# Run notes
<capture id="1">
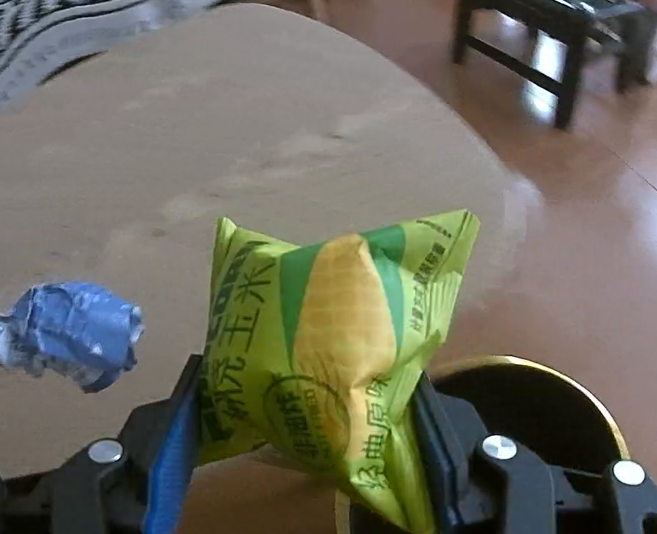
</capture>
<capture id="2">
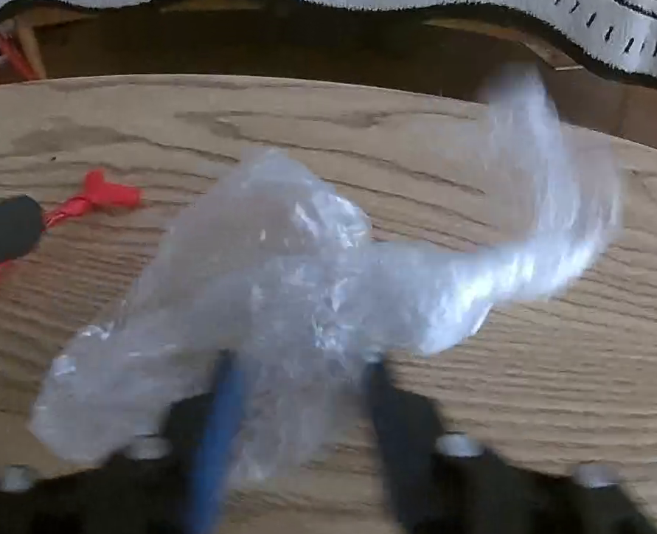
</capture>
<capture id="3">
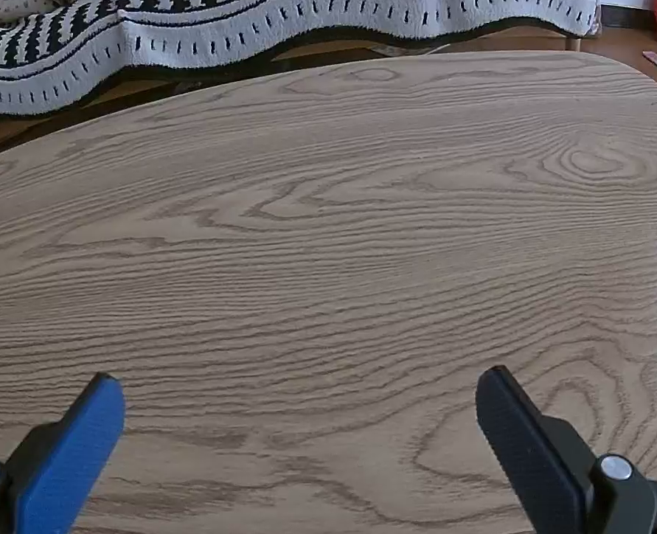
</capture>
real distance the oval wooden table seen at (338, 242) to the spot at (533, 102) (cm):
24
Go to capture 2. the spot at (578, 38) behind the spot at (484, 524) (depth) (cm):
46
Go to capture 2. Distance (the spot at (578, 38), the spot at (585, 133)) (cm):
49
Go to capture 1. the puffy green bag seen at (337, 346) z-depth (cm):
9
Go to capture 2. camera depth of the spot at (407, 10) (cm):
56
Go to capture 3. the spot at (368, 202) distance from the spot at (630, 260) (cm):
18
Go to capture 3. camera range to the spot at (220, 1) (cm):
75
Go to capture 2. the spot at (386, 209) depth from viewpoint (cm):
15
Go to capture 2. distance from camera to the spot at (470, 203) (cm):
15
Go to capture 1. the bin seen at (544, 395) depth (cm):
37
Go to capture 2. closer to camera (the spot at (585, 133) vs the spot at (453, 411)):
spot at (453, 411)
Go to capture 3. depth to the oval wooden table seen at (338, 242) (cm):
28
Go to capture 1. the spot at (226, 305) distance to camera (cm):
10
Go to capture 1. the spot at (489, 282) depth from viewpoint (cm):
21
